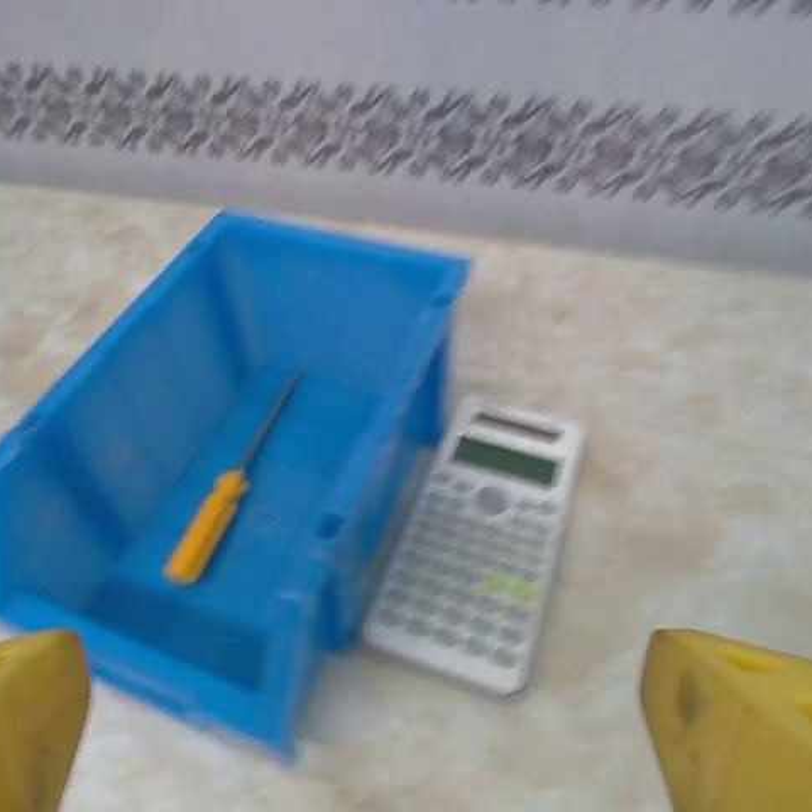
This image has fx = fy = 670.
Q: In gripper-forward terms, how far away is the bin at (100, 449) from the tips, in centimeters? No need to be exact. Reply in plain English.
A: Something like 22cm.
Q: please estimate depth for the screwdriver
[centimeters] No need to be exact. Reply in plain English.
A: The screwdriver sits about 37cm away.
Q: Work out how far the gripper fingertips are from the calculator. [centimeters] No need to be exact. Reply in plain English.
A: approx 26cm
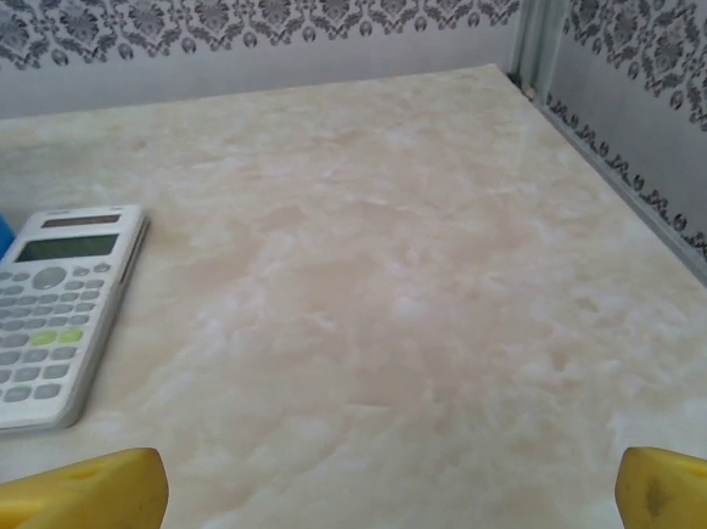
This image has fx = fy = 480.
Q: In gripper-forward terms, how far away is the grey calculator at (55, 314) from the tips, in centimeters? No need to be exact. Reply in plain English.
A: Something like 17cm.
